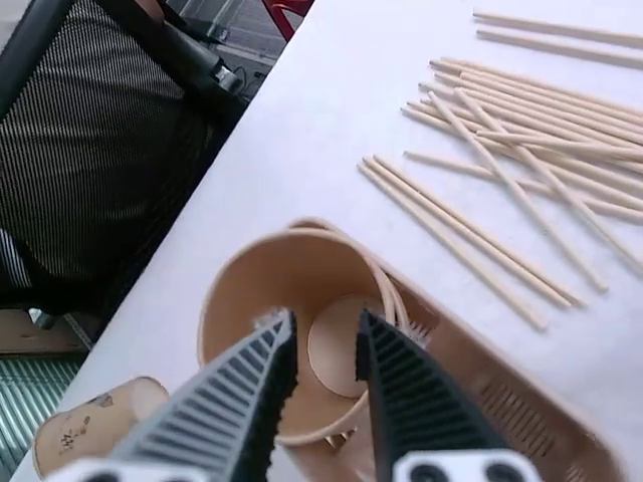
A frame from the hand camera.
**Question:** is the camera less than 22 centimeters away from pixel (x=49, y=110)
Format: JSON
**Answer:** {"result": false}

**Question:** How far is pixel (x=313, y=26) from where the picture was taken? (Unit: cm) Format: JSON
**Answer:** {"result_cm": 39}

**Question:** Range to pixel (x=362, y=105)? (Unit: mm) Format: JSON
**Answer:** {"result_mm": 356}

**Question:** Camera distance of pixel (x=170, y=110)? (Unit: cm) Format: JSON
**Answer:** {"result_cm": 56}

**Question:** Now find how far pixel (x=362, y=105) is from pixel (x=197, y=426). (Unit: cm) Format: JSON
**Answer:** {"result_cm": 31}

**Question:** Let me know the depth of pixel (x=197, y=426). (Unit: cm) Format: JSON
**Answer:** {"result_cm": 9}

